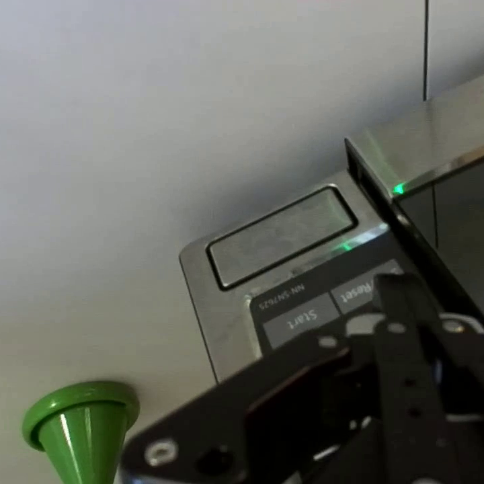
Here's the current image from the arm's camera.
Depth estimate for the partly covered Reset button located at x=351, y=292, please.
(A) 19.2 centimetres
(B) 10.7 centimetres
(A) 19.2 centimetres
Depth estimate for the large blank button located at x=283, y=236, please.
(A) 13.1 centimetres
(B) 21.4 centimetres
(B) 21.4 centimetres
In the real world, how long is the large blank button located at x=283, y=236?
(A) 3.9 centimetres
(B) 6.5 centimetres
(C) 2.4 centimetres
(B) 6.5 centimetres
